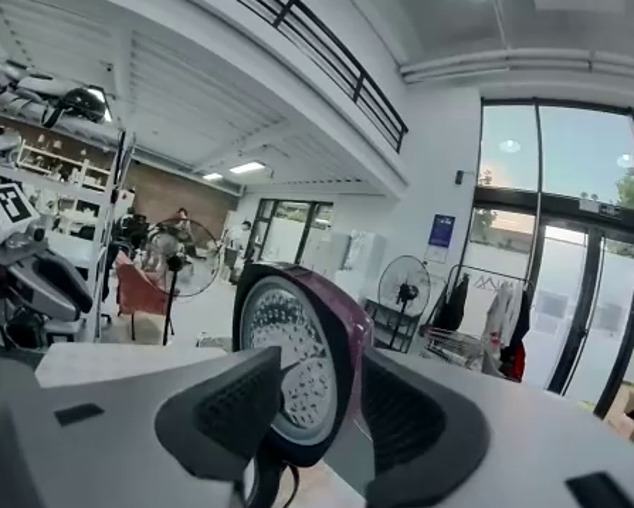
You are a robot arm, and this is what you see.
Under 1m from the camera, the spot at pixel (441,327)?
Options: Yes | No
No
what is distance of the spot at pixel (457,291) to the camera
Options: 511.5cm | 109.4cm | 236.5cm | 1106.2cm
236.5cm
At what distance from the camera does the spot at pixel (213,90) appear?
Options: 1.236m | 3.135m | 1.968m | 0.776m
1.968m
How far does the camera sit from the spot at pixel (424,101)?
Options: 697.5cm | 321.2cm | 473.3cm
321.2cm
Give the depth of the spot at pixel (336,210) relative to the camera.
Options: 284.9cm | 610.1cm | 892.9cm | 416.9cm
416.9cm
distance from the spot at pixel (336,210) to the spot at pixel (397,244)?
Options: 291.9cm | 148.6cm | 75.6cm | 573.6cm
148.6cm
